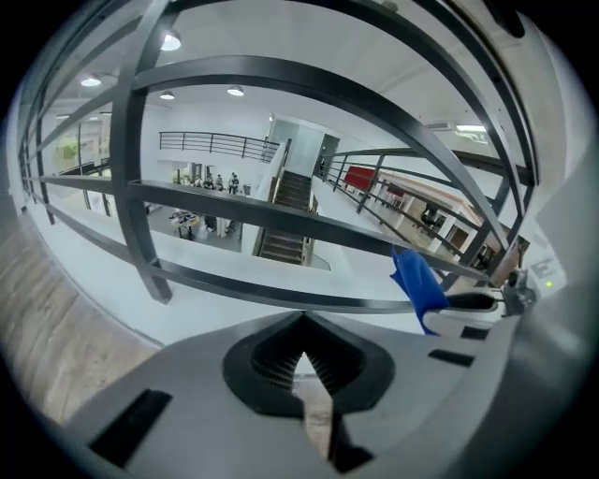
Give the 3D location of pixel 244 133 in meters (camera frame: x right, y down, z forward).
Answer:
(-2.374, -4.436, 4.801)

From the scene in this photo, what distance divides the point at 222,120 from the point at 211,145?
3.876ft

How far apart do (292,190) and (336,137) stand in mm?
4095

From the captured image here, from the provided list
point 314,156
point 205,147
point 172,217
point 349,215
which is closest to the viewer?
point 349,215

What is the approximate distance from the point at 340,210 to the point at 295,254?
2.237 m

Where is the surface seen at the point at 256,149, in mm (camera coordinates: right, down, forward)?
(-1850, -3736, 5070)

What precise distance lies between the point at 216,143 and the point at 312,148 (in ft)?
14.733

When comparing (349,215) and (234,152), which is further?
(234,152)

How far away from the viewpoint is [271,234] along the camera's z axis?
4.222m

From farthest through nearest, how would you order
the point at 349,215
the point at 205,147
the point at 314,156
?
the point at 314,156 → the point at 205,147 → the point at 349,215

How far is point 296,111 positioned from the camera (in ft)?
14.090

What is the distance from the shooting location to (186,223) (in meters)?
3.719

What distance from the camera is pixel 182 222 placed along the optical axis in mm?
3671

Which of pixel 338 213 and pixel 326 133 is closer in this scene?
pixel 338 213

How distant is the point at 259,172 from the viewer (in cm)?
544.4

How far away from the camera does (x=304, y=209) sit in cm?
488.6

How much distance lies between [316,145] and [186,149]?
20.327 ft

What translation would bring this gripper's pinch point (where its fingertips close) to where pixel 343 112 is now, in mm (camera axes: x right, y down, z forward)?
(1572, -4977, 4127)

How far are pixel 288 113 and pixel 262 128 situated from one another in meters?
1.246

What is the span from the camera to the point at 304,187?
17.327ft

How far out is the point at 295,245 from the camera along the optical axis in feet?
13.994

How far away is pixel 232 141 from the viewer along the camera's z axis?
4.756m

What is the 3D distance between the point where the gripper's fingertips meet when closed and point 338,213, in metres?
2.344

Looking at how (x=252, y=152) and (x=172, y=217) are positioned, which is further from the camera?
(x=252, y=152)

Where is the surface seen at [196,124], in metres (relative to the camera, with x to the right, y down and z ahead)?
(-4.593, -5.007, 4.221)

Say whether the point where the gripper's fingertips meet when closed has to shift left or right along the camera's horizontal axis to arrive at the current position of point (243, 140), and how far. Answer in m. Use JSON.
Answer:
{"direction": "left", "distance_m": 2.381}
